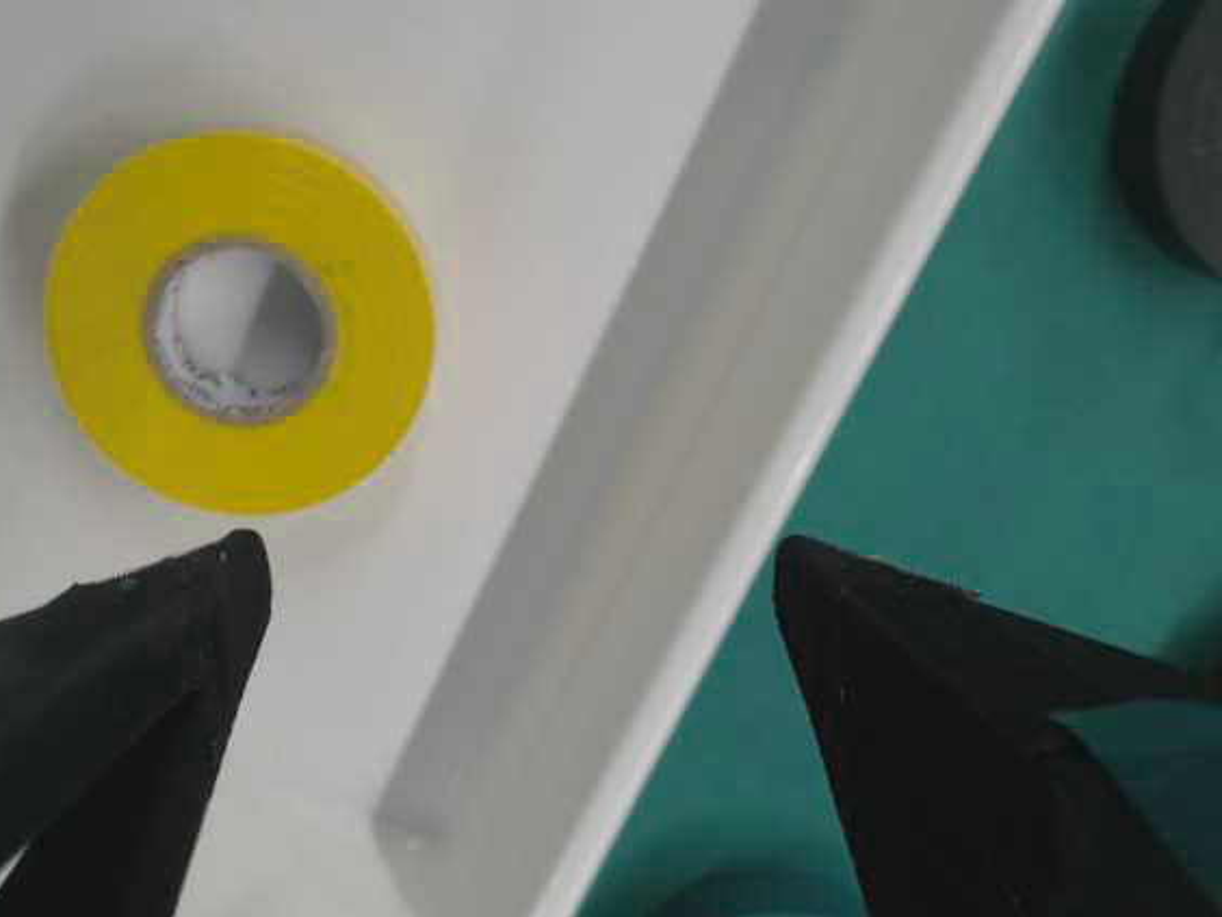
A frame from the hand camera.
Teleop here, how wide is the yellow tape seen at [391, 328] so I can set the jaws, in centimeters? 7.2 cm.
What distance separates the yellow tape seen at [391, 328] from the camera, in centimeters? 25.9 cm.
